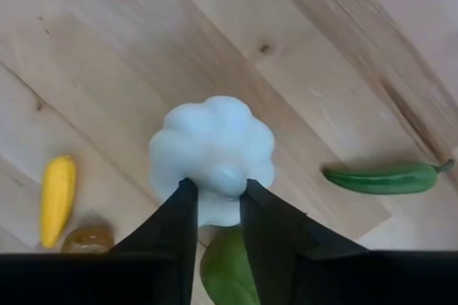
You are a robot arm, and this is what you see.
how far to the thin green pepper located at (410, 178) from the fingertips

10.5 centimeters

